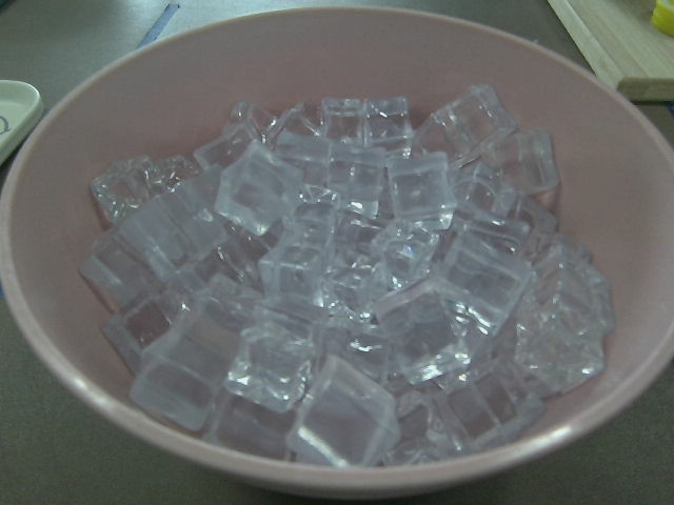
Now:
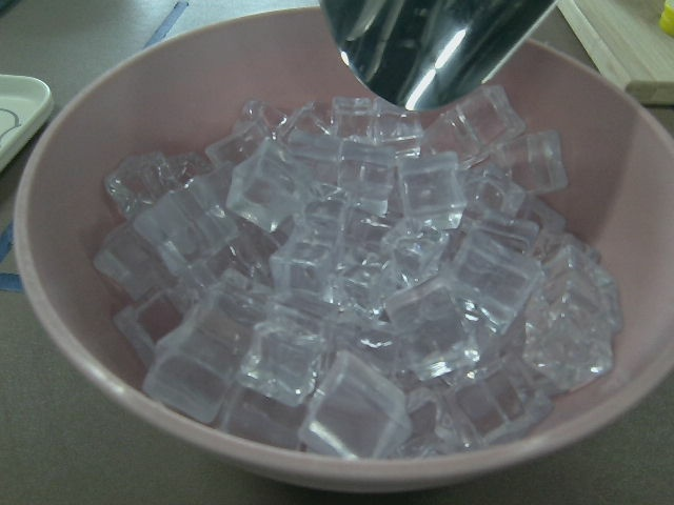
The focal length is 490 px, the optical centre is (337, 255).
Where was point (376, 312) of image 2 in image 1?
[366, 316]
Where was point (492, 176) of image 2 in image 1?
[483, 175]
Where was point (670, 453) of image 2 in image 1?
[665, 453]
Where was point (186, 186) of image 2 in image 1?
[173, 190]
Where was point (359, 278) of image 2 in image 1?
[349, 281]
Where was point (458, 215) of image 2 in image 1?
[449, 215]
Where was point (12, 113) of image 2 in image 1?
[2, 117]
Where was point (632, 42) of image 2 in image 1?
[624, 39]
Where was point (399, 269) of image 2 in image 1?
[390, 271]
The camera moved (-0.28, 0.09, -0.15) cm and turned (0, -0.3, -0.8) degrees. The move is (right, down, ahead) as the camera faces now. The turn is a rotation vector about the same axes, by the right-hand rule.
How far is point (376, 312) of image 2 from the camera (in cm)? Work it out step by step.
Match in image 1: (366, 316)
Lens distortion: small
Corrected for the turn = (366, 316) rotated by (0, 0.3, 0.8) degrees = (368, 316)
Shift in x = 368 − 376 = -8 px, too small to triangulate
Estimated depth ≈ 15.6 cm
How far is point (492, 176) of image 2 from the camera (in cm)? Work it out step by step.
Match in image 1: (483, 175)
Lens distortion: small
Corrected for the turn = (483, 175) rotated by (0, 0.3, 0.8) degrees = (487, 177)
Shift in x = 487 − 492 = -5 px, too small to triangulate
Estimated depth ≈ 19.8 cm
